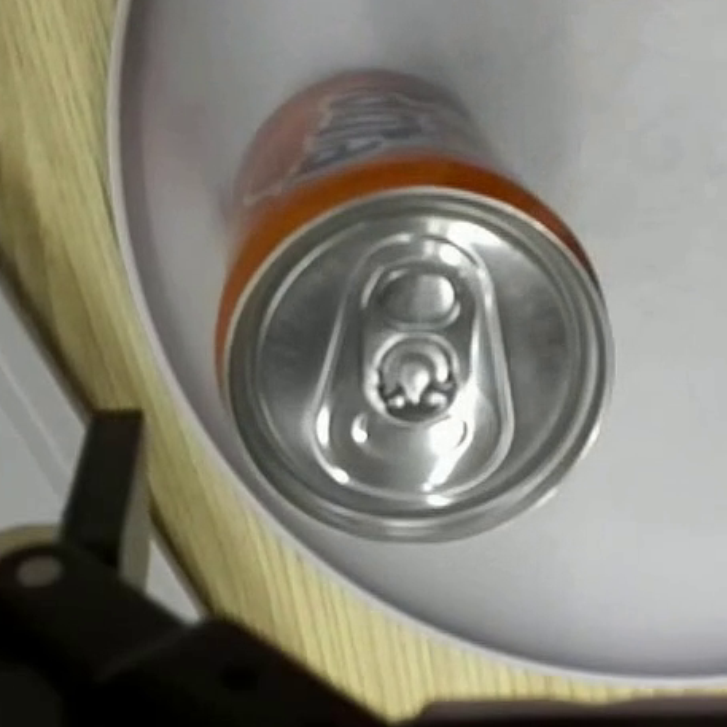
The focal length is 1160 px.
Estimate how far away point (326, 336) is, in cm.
16.0
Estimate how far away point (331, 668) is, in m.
0.303
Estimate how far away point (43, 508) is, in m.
0.283
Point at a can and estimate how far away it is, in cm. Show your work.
Pixel: (411, 314)
Edges: (220, 305), (603, 305)
Apparent span = 603 - 220 = 383 px
True span ≈ 5.2 cm
Distance from the camera = focal length * true span / apparent span = 1160 * 5.2 / 383 = 15.7 cm
